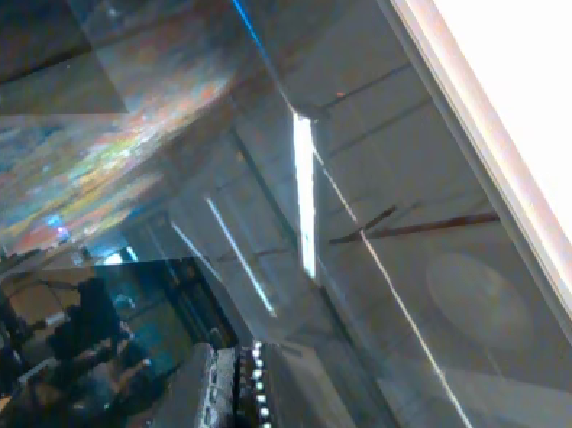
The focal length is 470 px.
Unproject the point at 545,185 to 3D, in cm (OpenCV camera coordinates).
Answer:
(38.2, -4.3, 73.8)

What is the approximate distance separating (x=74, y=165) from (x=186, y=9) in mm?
340

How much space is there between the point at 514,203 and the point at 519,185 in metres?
0.028

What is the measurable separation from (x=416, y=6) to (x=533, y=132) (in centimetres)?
24.9

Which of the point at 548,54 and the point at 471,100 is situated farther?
the point at 471,100

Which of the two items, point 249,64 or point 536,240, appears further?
point 249,64

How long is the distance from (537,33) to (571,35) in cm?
3.8

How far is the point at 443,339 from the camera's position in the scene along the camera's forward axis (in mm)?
1257

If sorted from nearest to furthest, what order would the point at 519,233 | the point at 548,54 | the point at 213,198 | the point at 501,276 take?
the point at 548,54 → the point at 519,233 → the point at 213,198 → the point at 501,276

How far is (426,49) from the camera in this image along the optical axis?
71.4 centimetres

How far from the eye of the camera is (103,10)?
715mm

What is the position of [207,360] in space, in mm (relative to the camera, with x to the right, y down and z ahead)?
(-14, 26, 82)

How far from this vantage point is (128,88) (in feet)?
2.531

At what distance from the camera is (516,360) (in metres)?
1.178

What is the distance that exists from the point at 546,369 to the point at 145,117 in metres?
1.048

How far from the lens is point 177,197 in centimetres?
86.3

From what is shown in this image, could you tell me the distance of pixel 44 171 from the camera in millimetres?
701

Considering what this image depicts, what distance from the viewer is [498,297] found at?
111.8 cm

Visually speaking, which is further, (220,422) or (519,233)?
(519,233)

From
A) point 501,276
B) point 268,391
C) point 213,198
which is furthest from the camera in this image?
point 501,276

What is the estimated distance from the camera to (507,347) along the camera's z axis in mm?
1171

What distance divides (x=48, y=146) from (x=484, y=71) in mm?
667

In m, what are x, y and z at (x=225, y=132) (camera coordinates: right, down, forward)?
(-0.122, -0.162, 0.919)
